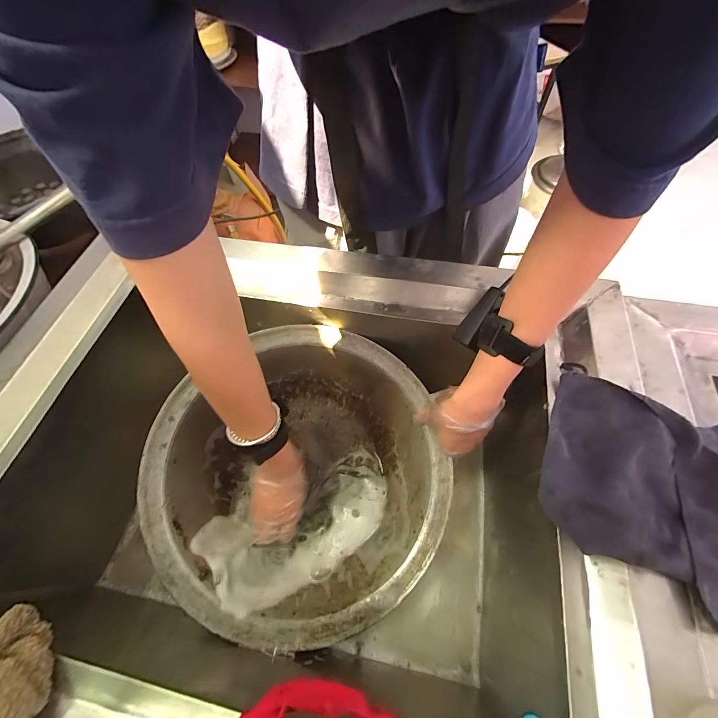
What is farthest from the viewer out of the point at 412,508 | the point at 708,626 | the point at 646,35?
the point at 412,508

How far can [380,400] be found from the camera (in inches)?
20.31

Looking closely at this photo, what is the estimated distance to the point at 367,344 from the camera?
46.5 centimetres

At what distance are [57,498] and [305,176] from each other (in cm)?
49.1

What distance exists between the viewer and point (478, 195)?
445 mm

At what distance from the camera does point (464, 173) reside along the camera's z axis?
0.42m

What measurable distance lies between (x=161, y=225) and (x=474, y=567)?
534 mm

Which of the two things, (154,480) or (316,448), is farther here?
(316,448)

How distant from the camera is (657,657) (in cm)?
23.6

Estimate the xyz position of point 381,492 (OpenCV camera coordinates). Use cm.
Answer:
(3.4, 20.6, 51.9)

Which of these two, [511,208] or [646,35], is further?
[511,208]

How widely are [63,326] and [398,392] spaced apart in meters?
0.43

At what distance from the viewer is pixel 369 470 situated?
53.8cm

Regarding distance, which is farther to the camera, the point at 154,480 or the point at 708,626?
the point at 154,480

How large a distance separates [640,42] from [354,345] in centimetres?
35.9

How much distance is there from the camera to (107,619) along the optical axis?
0.46m

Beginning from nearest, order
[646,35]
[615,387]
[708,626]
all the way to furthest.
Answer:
1. [646,35]
2. [708,626]
3. [615,387]

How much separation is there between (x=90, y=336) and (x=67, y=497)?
0.653 ft

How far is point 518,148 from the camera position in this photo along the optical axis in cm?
42.5

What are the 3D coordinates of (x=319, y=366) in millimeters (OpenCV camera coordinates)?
(-60, 11, 505)

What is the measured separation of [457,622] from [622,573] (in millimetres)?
265

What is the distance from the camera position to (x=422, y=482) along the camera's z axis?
0.47 metres

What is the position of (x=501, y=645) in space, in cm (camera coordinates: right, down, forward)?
(15.7, 31.6, 37.1)
